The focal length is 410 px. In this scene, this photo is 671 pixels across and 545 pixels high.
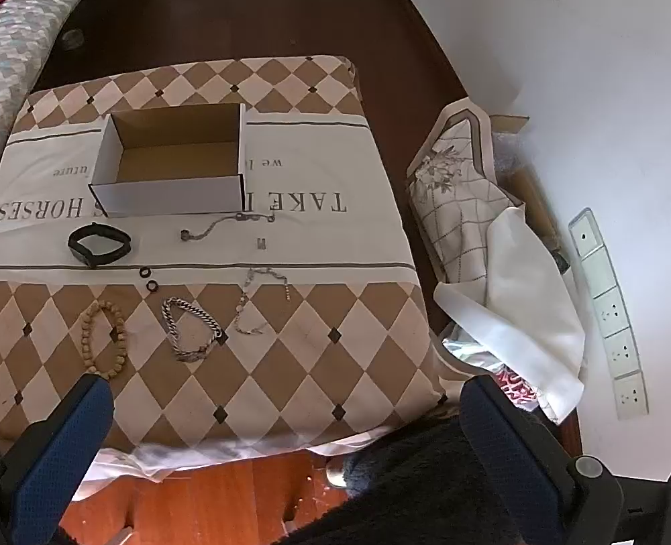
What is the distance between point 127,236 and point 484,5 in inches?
46.06

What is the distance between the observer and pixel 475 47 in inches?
43.68

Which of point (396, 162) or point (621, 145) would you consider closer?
point (621, 145)

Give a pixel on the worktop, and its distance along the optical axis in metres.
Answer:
[323,360], 0.434 metres

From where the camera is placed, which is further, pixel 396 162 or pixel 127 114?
pixel 396 162

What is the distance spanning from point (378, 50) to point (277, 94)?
1.006 metres

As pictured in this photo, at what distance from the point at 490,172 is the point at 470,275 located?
0.303 metres

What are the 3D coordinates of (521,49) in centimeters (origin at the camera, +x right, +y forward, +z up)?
(50.7, 89.8, 57.3)

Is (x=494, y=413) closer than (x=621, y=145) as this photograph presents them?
Yes

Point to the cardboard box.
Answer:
[174,169]

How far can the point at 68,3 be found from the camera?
0.741 metres

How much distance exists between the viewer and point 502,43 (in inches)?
38.16

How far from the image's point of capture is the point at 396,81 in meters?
1.318

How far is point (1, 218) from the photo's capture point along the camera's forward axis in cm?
43.2

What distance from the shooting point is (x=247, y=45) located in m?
1.307

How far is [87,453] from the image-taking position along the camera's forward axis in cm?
8.1

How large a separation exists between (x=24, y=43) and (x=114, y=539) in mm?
1073

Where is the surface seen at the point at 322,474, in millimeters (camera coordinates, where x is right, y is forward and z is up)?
(-18, 783, -416)

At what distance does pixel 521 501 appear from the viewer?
2.96 inches
